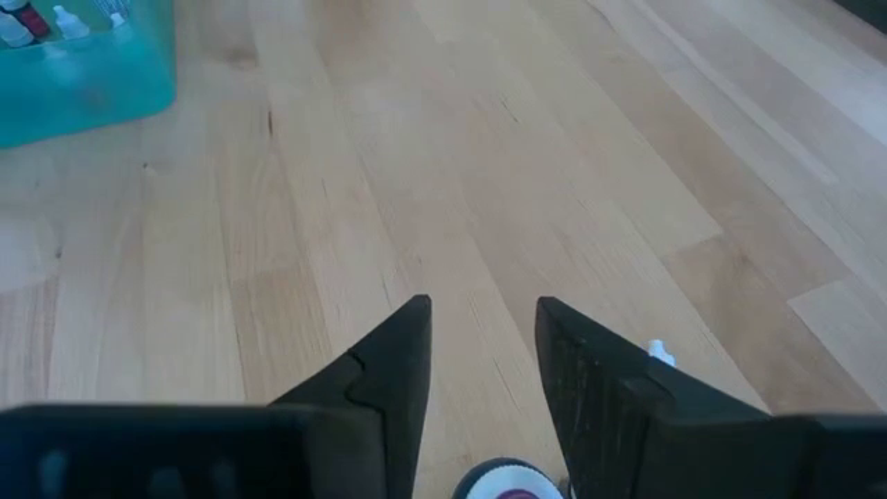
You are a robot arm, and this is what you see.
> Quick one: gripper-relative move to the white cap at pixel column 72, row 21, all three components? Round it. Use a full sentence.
For the tool tip to get to the white cap at pixel column 72, row 21, move it 28 cm left, 10 cm up and 27 cm forward.
